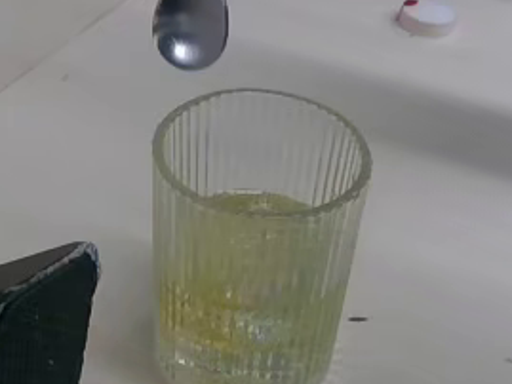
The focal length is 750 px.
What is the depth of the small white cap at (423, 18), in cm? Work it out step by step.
Actual size ≈ 3.9 cm
Edge pixels: (399, 13), (455, 25)
Size in the image = √((455 - 399)² + (25 - 13)²) = 57 px
Distance = focal length · actual size / size in the image = 750 · 3.9 / 57 = 51.3 cm
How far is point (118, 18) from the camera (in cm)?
49.3
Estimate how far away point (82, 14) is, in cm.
49.2
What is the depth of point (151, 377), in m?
0.28
